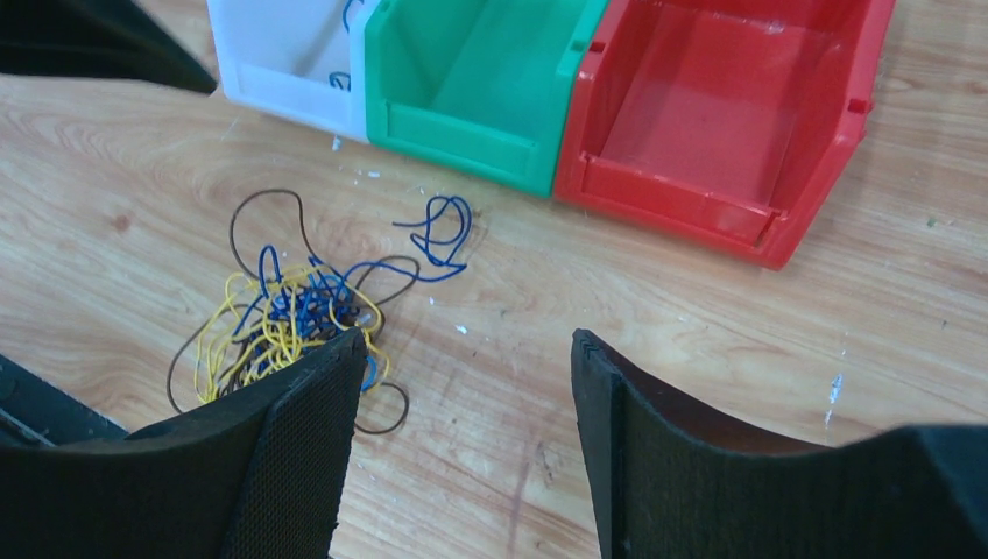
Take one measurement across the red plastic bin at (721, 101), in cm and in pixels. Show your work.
Real size ~ 12.1 cm
Opposite edges: (583, 61), (859, 142)
Size in the image = sqrt((859 - 583)**2 + (142 - 61)**2) = 288 px
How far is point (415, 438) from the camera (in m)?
0.273
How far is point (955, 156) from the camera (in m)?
0.266
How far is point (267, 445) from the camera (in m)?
0.082
